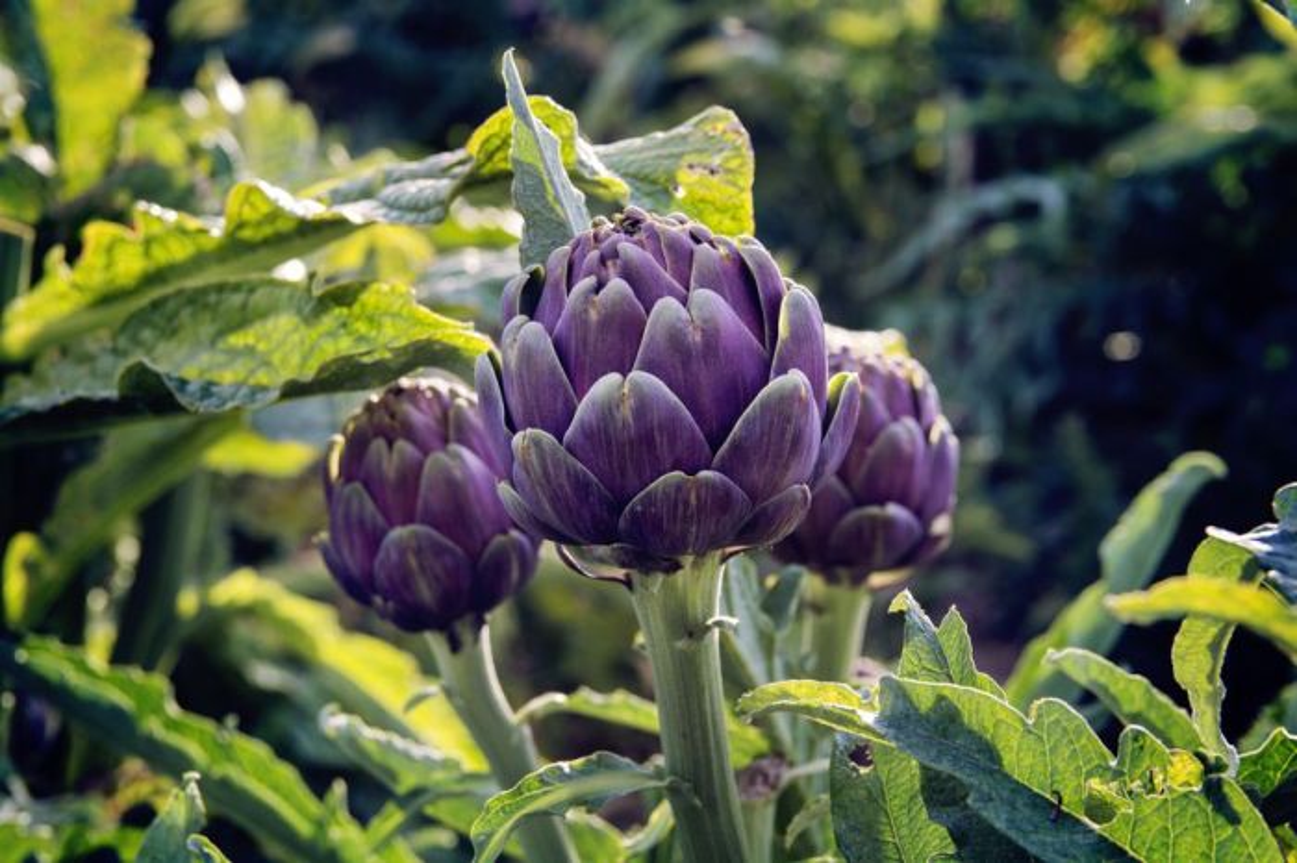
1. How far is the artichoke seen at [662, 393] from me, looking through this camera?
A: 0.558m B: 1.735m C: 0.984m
A
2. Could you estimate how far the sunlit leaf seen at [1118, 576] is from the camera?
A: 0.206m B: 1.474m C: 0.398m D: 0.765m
D
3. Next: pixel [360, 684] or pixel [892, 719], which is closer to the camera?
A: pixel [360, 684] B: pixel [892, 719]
B
